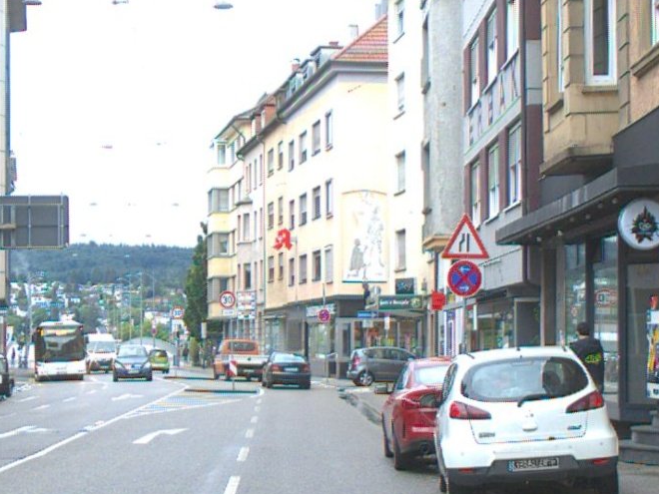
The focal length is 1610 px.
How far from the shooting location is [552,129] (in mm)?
25543

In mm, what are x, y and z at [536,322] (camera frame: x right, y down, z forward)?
(4215, 1494, 33600)

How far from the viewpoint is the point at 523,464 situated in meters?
15.7

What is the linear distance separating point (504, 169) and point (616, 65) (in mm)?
9703

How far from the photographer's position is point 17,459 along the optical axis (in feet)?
73.9

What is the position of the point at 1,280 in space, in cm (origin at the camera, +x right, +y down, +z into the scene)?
(-1489, 144, 7229)

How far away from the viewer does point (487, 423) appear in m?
15.7

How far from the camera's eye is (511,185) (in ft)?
109

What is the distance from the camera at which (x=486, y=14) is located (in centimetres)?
3681

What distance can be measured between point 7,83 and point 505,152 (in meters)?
44.1

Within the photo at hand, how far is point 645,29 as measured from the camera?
73.3 feet

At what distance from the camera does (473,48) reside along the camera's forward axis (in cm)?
3982

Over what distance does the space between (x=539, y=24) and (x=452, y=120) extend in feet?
47.7

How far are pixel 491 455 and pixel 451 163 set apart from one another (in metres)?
29.4

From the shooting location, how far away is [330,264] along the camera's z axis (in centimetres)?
7871

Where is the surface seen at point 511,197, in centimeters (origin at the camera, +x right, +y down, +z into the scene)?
(366, -95, 3319)

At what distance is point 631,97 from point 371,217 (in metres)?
54.9

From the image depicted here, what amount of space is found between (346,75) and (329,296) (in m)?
10.4
